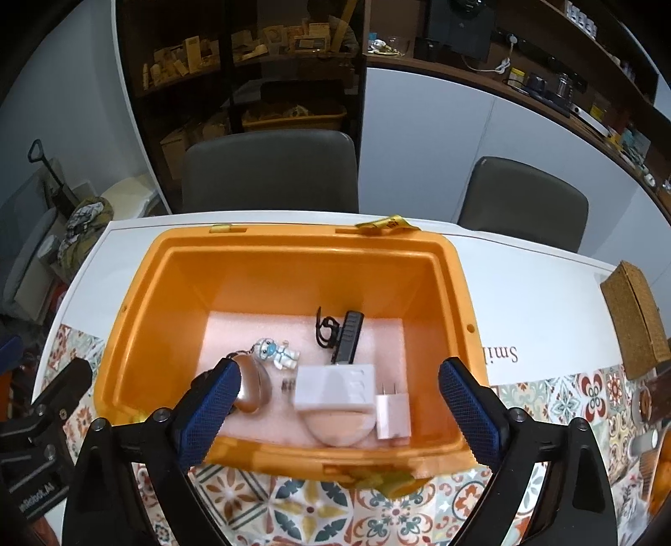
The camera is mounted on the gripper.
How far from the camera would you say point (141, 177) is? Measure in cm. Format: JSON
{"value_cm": 106.3}
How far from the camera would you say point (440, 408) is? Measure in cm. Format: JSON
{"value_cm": 17.9}
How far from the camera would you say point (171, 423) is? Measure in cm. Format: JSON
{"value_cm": 6.5}
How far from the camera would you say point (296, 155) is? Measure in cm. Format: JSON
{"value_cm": 44.7}
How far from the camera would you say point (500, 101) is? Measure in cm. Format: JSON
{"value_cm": 51.4}
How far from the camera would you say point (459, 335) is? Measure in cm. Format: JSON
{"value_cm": 17.4}
